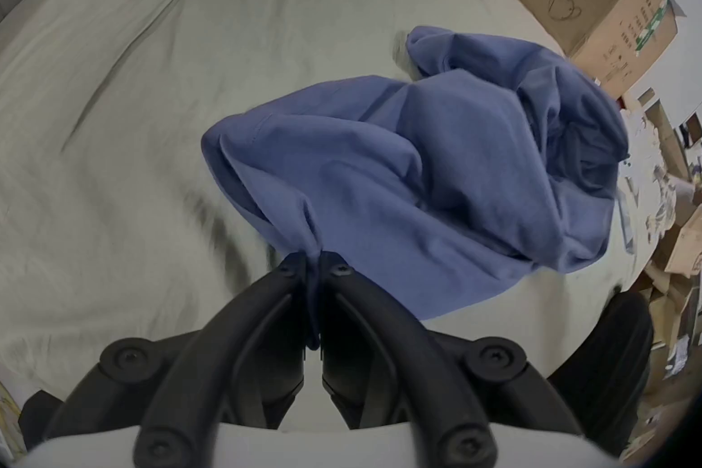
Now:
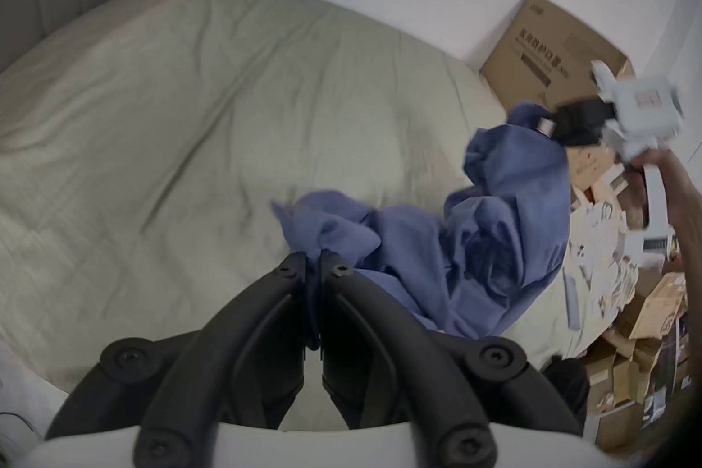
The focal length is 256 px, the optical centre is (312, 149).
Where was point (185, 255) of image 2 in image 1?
[108, 173]
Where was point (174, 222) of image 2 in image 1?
[99, 132]
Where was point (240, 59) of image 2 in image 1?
out of view
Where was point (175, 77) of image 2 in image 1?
out of view
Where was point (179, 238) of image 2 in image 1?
[102, 151]
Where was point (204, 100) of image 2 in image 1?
[151, 0]
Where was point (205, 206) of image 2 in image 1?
[136, 104]
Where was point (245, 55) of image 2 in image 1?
out of view
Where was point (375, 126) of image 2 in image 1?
out of view
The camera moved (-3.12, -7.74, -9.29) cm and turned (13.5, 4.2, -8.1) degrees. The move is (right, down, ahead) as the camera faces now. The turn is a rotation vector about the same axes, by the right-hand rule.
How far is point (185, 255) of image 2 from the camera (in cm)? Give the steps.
In image 1: (108, 173)
Lens distortion: too large to triangulate
Depth by eye ~ 21.8 cm
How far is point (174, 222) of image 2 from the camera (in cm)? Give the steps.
In image 1: (99, 132)
Lens distortion: too large to triangulate
Depth by eye ~ 23.6 cm
